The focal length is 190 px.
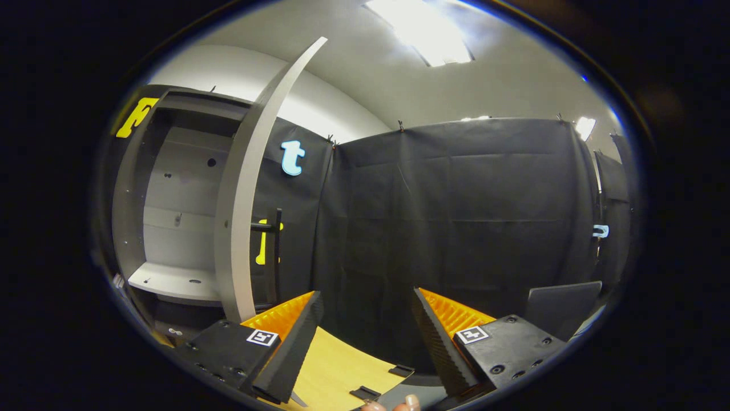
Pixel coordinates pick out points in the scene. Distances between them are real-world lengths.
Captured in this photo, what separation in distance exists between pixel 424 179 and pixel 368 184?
1.137 feet

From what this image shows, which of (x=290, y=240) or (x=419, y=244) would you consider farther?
(x=290, y=240)

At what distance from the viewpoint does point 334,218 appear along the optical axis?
1201 millimetres

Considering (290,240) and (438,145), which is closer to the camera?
(438,145)

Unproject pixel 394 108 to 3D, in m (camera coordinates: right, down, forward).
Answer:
(0.379, -1.427, 2.022)

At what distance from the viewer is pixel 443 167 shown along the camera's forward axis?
0.890 metres

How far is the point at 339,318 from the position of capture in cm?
101.4

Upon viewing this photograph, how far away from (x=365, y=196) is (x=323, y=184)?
0.385 metres

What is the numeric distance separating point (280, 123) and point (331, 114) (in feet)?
2.297

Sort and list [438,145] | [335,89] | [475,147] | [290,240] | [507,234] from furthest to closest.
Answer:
1. [335,89]
2. [290,240]
3. [438,145]
4. [475,147]
5. [507,234]

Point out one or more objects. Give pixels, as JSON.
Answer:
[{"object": "door", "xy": [251, 194]}]

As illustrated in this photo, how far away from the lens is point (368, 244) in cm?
102.3

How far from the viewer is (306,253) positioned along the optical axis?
1174 mm

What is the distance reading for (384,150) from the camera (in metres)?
1.107

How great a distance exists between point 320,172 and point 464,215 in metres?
1.009

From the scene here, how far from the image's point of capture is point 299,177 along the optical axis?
3.793 ft

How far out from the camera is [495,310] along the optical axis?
56.6cm

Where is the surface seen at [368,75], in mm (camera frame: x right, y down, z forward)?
(41, -1628, 1529)
